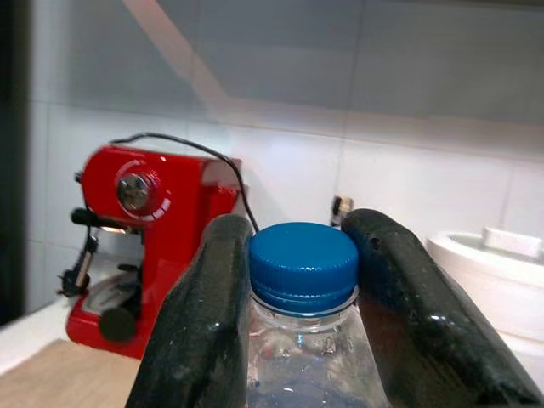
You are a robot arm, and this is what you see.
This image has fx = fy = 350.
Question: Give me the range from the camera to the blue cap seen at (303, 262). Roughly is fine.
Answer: The depth is 80 mm.

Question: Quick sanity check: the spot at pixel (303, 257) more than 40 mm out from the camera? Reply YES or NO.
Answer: YES.

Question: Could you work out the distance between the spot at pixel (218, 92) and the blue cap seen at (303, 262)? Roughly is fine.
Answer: About 587 mm, straight-line.

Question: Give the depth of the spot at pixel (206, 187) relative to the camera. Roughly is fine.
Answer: Estimated at 441 mm.

